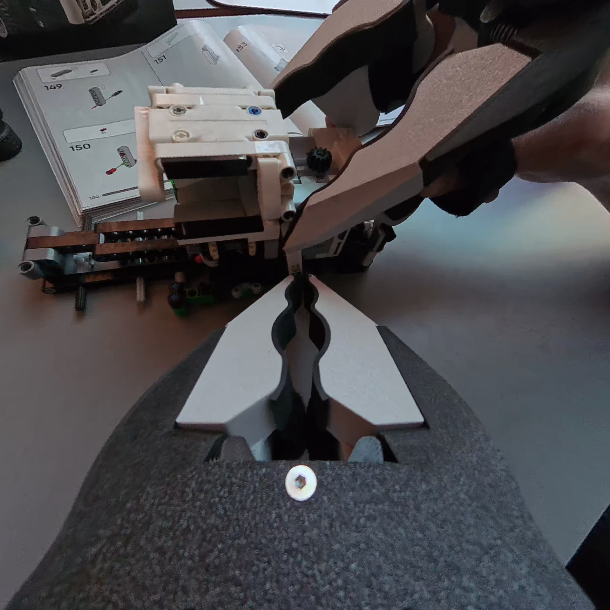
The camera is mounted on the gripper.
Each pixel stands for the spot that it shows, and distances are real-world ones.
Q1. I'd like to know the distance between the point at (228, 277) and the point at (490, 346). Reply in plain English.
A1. The straight-line distance between the point at (228, 277) and the point at (490, 346) is 19.0 centimetres.

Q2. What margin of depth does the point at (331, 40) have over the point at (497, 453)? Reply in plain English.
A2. The front-to-back separation from the point at (497, 453) back to the point at (331, 40) is 6.0 centimetres.

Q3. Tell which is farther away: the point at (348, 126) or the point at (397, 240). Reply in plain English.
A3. Given the point at (348, 126) and the point at (397, 240), the farther one from the lens is the point at (397, 240).

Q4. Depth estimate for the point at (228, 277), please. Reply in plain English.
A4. From the lens, the point at (228, 277) is about 15.6 centimetres away.

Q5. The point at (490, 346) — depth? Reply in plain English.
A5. The photo places the point at (490, 346) at a depth of 18.6 centimetres.

